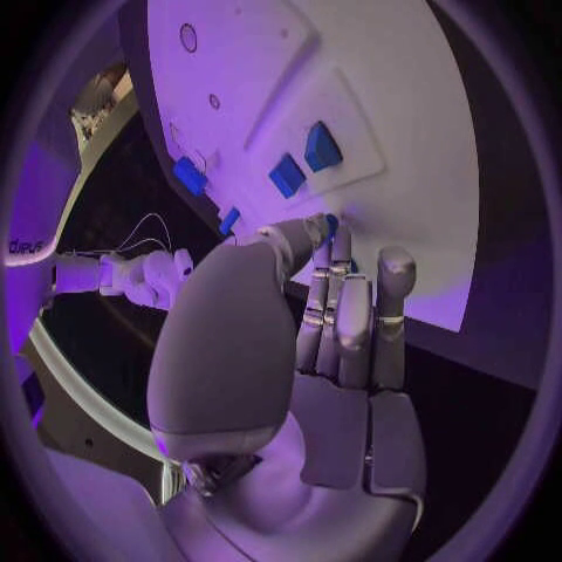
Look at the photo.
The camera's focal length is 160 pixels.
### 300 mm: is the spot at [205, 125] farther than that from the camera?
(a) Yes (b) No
(b)

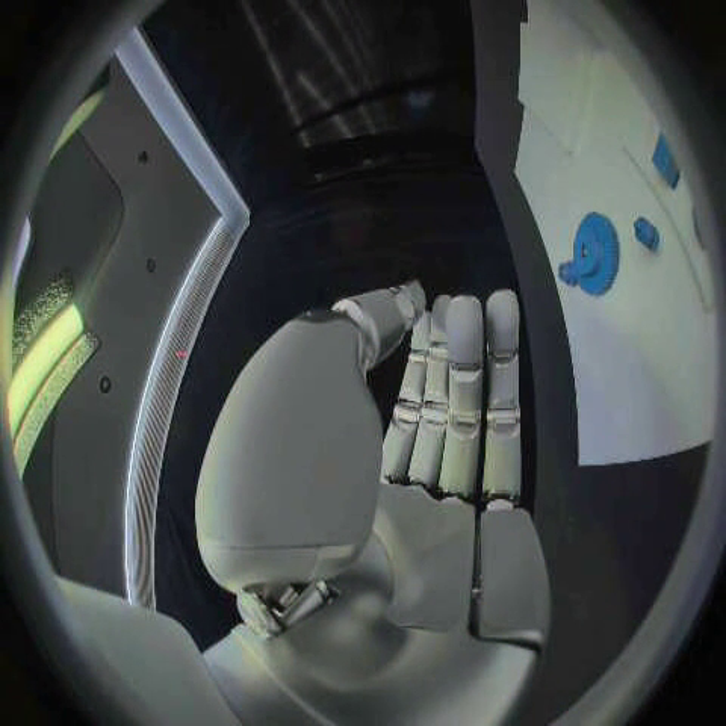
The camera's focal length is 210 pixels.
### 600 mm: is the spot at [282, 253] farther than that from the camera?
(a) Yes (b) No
(a)

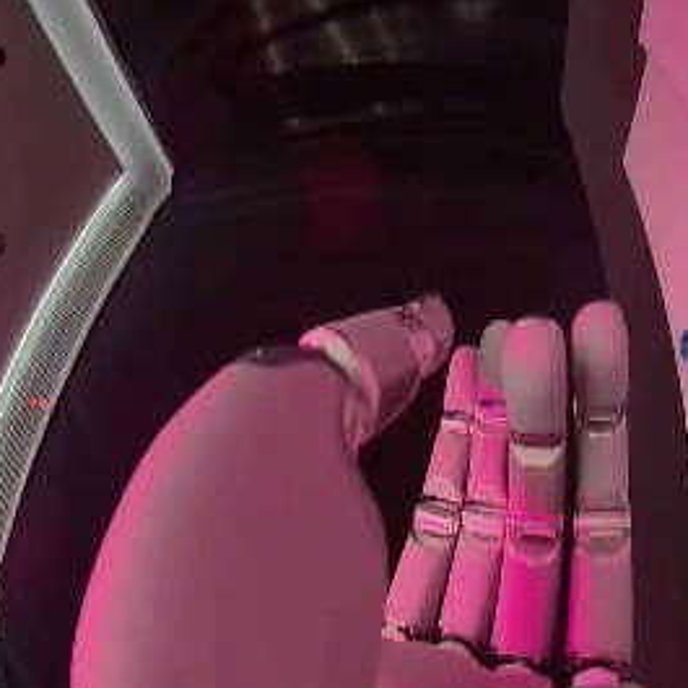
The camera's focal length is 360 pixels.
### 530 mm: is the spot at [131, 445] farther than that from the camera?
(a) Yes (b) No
(a)

